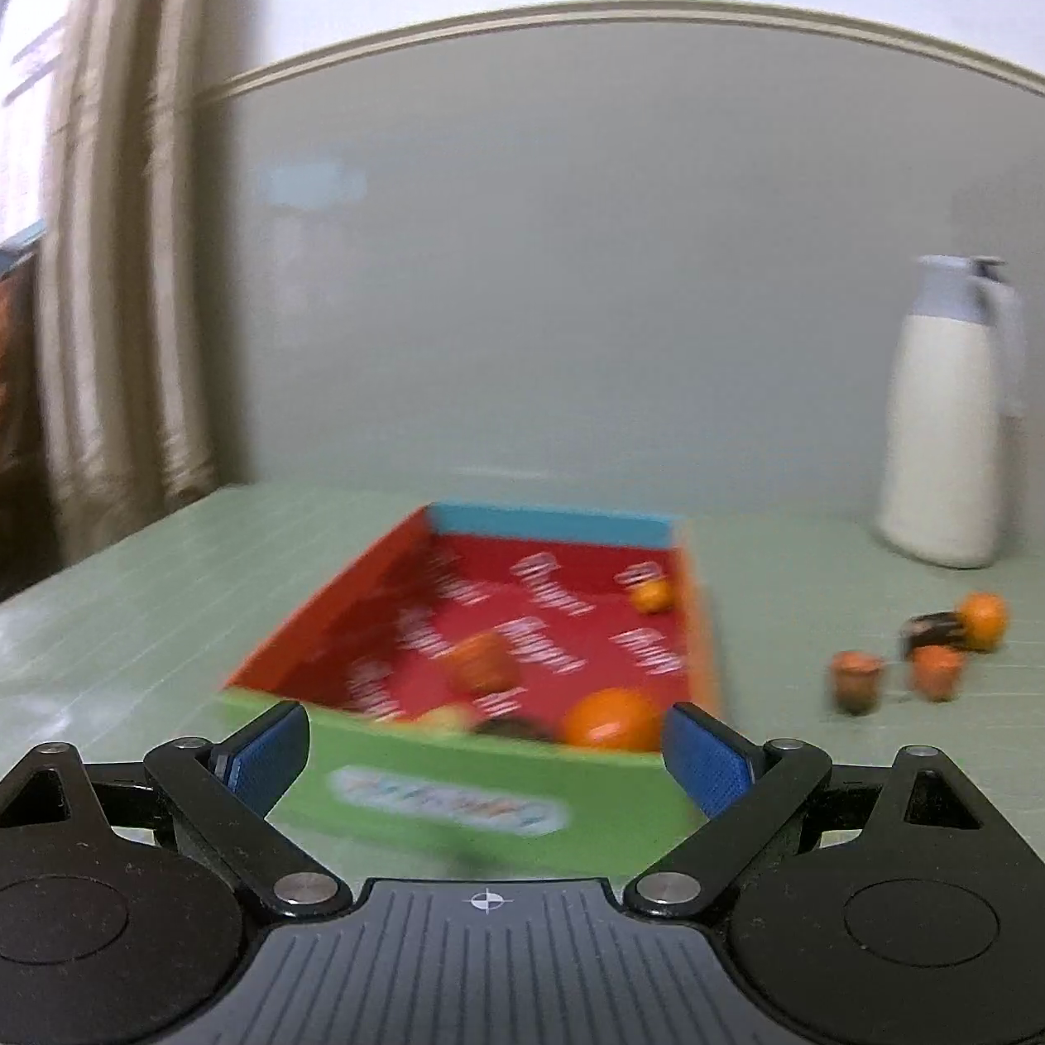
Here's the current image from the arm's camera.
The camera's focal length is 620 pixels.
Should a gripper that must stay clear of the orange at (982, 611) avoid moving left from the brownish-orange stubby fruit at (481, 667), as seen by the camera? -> no
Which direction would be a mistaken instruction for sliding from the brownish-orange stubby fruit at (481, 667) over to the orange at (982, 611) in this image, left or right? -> left
